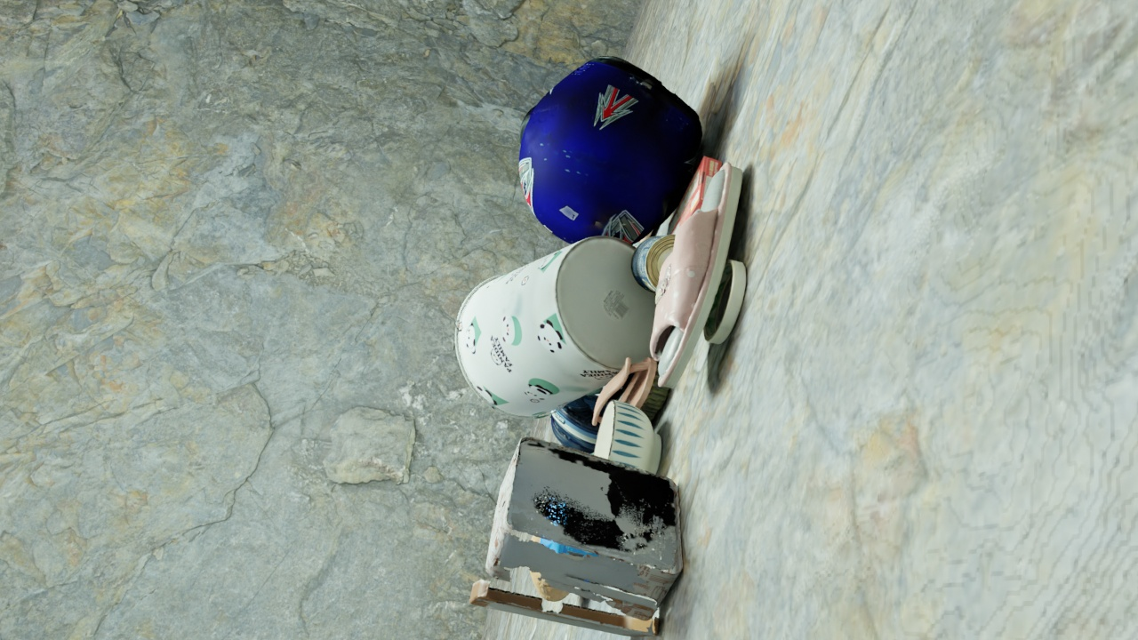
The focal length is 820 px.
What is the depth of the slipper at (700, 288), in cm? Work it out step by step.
Edge pixels: (724, 162), (660, 386)
Physical size across the view ≈ 24.5 cm
Size in pixels = sqrt((724 - 660)^2 + (386 - 162)^2) = 233 px
Distance from the camera = focal length * physical size / size in pixels = 820 * 24.5 / 233 = 86.2 cm
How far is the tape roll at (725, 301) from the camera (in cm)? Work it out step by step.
Edge pixels: (742, 262), (713, 344)
Physical size across the view ≈ 8.8 cm
Size in pixels = sqrt((742 - 713)^2 + (344 - 262)^2) = 87 px
Distance from the camera = focal length * physical size / size in pixels = 820 * 8.8 / 87 = 82.9 cm
